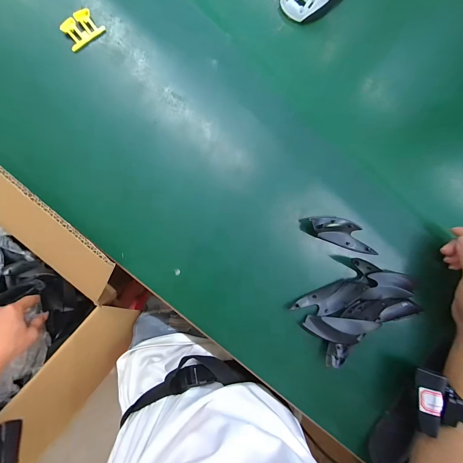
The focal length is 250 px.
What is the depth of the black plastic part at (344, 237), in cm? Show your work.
Endpoints: (311, 227), (377, 253)
True size ≈ 9.0 cm
Apparent size = √((377 - 311)² + (253 - 227)²) = 71 px
Distance = focal length · true size / apparent size = 250 · 9.0 / 71 = 31.7 cm
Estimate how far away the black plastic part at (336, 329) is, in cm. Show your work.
Endpoints: (302, 322), (374, 329)
True size ≈ 9.1 cm
Apparent size = √((374 - 302)² + (329 - 322)²) = 72 px
Distance = focal length · true size / apparent size = 250 · 9.1 / 72 = 31.6 cm
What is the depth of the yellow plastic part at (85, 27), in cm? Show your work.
Endpoints: (71, 50), (105, 26)
True size ≈ 4.6 cm
Apparent size = √((105 - 71)² + (50 - 26)²) = 42 px
Distance = focal length · true size / apparent size = 250 · 4.6 / 42 = 27.4 cm
